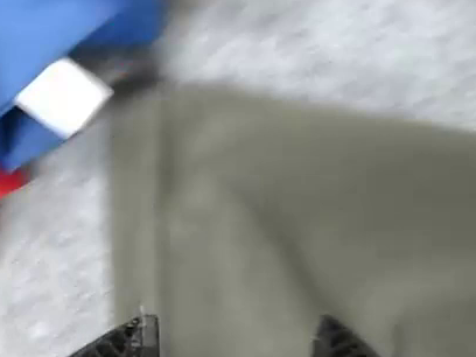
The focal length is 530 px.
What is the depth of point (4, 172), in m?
0.160
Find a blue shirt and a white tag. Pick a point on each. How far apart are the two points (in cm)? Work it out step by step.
Blue shirt: at (25, 22), depth: about 12.0 cm
White tag: at (62, 97), depth: about 12.9 cm
Gap in the image plane: about 1.6 cm
Depth gap = 12.9 - 12.0 = 0.9 cm
Total distance = sqrt(gap in the image plane^2 + depth gap^2) = sqrt(1.6^2 + 0.9^2) = 1.8 cm
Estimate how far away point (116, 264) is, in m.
0.181
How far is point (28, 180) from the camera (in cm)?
17.3
